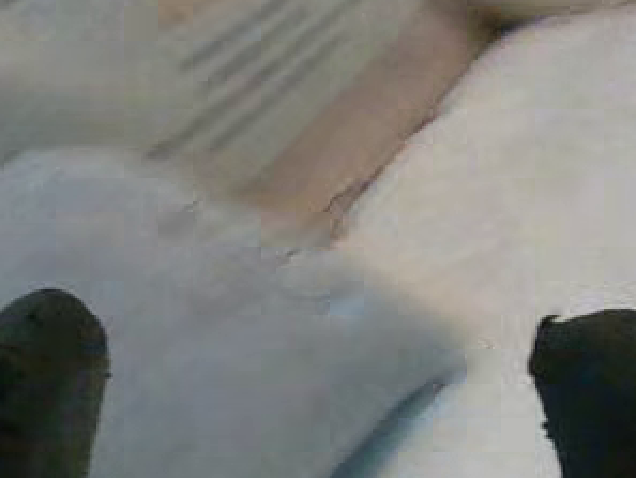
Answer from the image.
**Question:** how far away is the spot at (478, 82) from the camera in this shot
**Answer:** roughly 0.887m

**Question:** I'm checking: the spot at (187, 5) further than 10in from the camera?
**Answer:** yes

